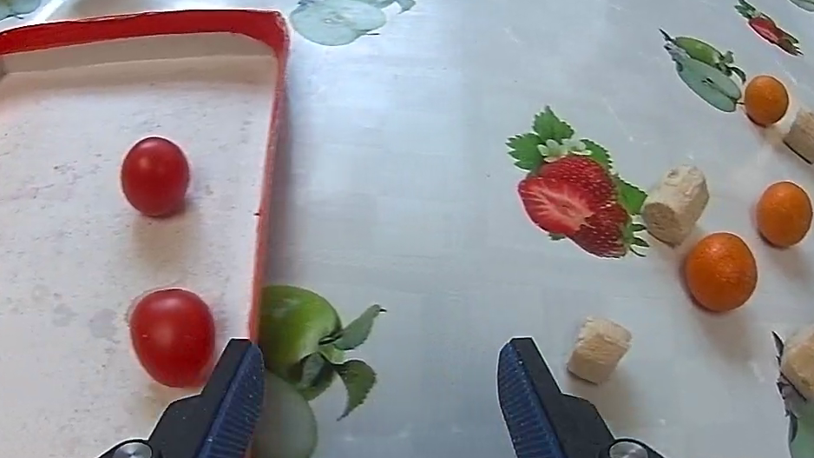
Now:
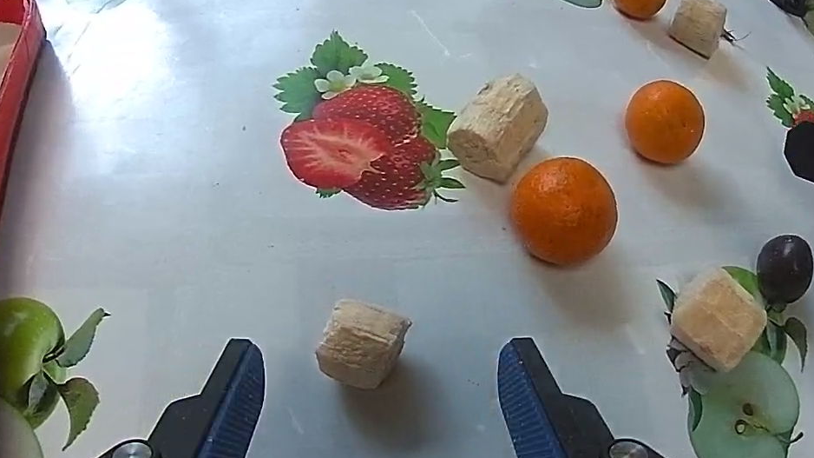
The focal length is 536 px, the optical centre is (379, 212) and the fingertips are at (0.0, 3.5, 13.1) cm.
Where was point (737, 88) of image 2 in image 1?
out of view
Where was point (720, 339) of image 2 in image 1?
out of view
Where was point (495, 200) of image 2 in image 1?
[669, 258]
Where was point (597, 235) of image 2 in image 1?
[745, 292]
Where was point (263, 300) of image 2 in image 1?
[517, 312]
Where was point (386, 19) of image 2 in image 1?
[583, 101]
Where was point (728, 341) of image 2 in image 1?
out of view
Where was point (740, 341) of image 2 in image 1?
out of view
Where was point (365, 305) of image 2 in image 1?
[608, 320]
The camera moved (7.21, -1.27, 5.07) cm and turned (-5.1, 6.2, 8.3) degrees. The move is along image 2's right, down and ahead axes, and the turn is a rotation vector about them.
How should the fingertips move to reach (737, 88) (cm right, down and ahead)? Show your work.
In image 1: out of view, so can't triangulate
Depth ≈ 25.0 cm
Right of the camera ≈ 20.4 cm
Down from the camera ≈ -7.1 cm
From the fingertips = (right, down, depth) - fingertips = (20.4, -7.1, 25.0) - (0.0, 3.5, 13.1) = (20.4, -10.6, 11.9) cm
Between the fingers? no
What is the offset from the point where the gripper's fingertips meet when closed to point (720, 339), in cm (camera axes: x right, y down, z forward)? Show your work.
In image 1: out of view, so can't triangulate
Depth ≈ 14.6 cm
Right of the camera ≈ 11.2 cm
Down from the camera ≈ 4.2 cm
From the fingertips = (right, down, depth) - fingertips = (11.2, 4.2, 14.6) - (0.0, 3.5, 13.1) = (11.2, 0.7, 1.5) cm
Between the fingers? no
